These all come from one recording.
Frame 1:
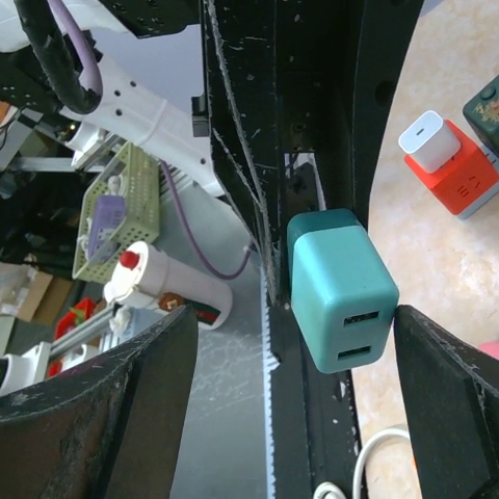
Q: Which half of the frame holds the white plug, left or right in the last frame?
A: right
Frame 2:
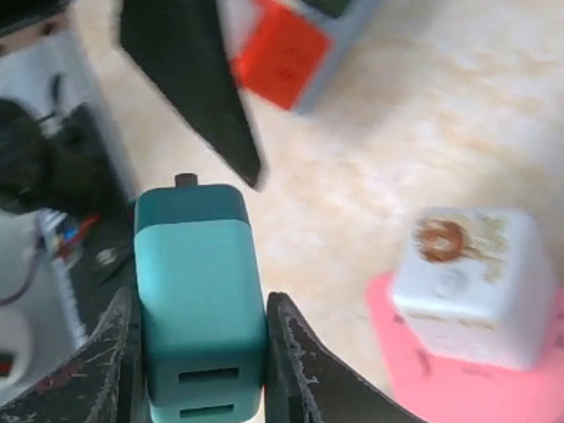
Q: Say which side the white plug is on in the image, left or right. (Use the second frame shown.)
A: right
